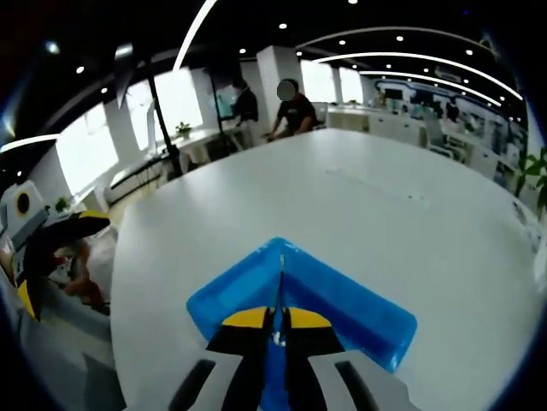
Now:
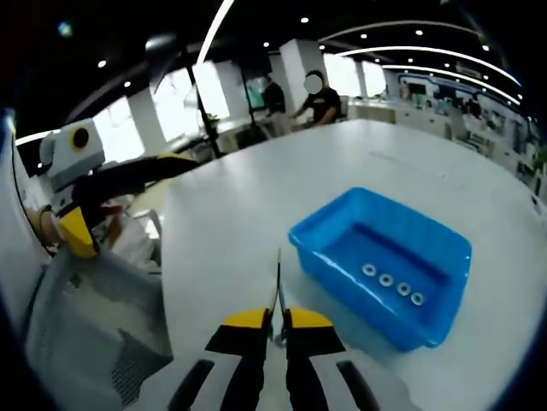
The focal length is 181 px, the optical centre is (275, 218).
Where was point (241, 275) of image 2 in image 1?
[168, 324]
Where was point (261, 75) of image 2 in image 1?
[231, 84]
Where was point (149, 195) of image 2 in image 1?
[122, 206]
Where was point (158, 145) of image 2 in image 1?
[132, 153]
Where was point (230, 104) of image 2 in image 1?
[203, 112]
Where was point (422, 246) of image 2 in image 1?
[357, 312]
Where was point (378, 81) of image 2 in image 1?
[354, 87]
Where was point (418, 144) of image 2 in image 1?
[387, 156]
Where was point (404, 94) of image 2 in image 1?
[380, 100]
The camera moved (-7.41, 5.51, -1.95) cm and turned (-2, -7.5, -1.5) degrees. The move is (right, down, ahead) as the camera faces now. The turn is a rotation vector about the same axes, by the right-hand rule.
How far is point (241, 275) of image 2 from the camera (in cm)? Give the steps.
Match in image 1: (168, 324)
Lens distortion: too large to triangulate
Estimated depth ≈ 21.3 cm
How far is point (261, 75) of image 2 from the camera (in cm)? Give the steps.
Match in image 1: (231, 84)
Lens distortion: too large to triangulate
Estimated depth ≈ 135.7 cm
